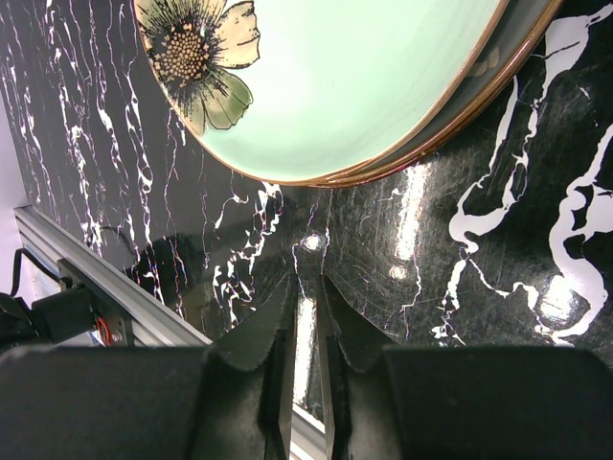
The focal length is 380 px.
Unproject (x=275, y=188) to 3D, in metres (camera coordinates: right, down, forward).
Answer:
(-0.022, -0.029, 0.239)

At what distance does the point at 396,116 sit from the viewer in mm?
128

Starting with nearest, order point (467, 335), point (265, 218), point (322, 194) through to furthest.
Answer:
point (467, 335) → point (322, 194) → point (265, 218)

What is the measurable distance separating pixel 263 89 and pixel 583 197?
0.142 meters

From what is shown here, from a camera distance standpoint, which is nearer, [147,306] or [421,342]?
[421,342]

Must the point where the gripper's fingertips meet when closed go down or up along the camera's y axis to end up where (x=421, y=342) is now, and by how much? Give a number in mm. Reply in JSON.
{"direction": "down", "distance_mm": 39}

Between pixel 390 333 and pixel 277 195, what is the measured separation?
0.164 metres

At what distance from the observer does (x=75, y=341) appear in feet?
1.831

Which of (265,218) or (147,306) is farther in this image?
(147,306)

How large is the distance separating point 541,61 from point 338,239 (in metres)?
0.125

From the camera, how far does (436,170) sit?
0.170 m

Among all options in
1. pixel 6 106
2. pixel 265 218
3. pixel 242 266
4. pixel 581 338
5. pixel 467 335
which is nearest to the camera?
pixel 581 338

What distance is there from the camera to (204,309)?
337 mm

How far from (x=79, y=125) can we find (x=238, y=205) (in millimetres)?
257

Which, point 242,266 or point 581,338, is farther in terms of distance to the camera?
point 242,266

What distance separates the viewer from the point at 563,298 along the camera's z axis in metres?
0.152

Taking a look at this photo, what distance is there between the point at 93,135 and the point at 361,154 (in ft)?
1.157

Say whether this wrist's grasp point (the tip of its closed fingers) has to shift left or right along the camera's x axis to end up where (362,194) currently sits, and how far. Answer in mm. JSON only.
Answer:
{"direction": "right", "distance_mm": 29}

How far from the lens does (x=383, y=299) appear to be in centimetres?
20.9

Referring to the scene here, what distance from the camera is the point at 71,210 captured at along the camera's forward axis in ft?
1.594

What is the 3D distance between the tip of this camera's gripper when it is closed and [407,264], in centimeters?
6.8

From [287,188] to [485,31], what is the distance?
146 mm

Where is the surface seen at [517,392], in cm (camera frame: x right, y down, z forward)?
(1.7, 1.3, 3.1)

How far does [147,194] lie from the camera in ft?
1.135

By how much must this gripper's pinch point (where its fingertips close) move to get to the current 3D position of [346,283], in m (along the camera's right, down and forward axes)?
(0.023, 0.010, 0.074)

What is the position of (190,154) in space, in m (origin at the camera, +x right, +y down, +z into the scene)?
(-0.092, -0.061, 0.286)

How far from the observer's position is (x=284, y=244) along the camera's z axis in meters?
0.247
